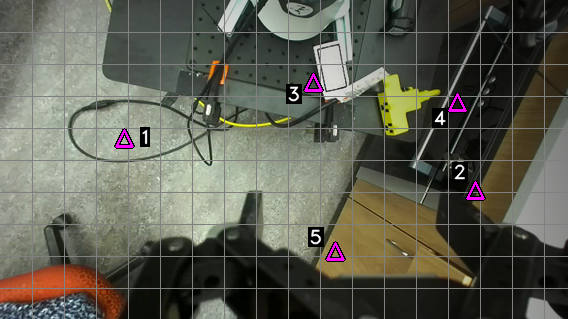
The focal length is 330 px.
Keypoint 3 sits 607 millimeters from the camera.
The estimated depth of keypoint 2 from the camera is 694 millimeters.
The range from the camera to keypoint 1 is 1319 millimeters.
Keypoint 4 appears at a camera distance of 799 millimeters.
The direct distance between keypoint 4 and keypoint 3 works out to 417 millimeters.
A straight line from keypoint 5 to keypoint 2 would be 624 millimeters long.
